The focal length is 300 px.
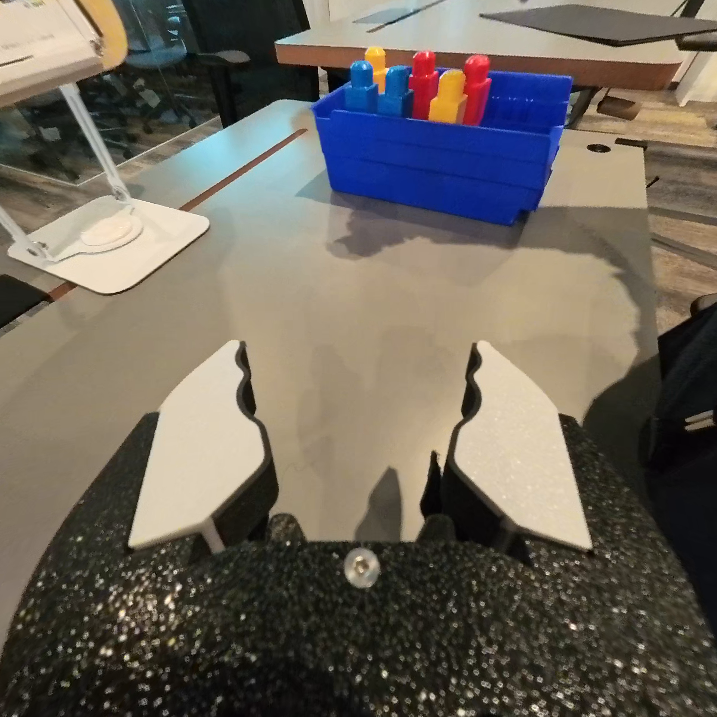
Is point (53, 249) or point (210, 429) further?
point (53, 249)

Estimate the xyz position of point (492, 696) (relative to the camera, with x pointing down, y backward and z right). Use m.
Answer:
(0.043, -0.038, 0.017)

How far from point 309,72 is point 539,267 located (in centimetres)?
145.9

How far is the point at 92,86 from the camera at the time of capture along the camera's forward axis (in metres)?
2.551

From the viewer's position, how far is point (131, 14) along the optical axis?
2.296 metres

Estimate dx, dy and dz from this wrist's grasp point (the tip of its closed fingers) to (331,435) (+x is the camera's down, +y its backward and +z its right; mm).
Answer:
(69, -88, -22)

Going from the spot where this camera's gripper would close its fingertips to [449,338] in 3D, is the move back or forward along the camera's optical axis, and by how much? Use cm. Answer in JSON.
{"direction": "forward", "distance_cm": 13.8}

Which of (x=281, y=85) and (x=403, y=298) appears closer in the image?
(x=403, y=298)

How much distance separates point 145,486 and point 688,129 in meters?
3.574

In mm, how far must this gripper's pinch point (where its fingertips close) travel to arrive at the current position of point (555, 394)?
192

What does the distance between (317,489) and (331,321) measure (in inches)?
6.22

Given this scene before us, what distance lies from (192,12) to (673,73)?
1350mm

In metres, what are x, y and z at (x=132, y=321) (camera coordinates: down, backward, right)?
(-0.038, -0.312, -0.234)

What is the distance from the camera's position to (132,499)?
0.208ft

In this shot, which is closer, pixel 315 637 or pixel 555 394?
pixel 315 637

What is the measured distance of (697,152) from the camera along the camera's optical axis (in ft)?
6.361

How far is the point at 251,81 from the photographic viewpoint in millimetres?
1152

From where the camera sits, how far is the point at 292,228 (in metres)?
0.402

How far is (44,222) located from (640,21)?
2.671 meters

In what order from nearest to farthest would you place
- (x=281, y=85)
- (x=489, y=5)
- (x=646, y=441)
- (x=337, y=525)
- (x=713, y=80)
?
(x=337, y=525) < (x=646, y=441) < (x=489, y=5) < (x=281, y=85) < (x=713, y=80)

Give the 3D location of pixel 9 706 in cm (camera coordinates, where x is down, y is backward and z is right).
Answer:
(4.6, -4.0, -4.6)

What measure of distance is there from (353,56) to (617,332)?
0.724m

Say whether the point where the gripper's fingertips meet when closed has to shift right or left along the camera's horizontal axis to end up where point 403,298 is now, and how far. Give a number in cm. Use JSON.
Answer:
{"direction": "right", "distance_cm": 4.6}

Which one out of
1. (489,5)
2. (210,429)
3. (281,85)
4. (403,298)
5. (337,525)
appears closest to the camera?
(210,429)

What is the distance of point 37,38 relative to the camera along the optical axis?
11.31 inches

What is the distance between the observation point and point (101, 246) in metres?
0.380

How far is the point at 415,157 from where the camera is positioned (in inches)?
14.28
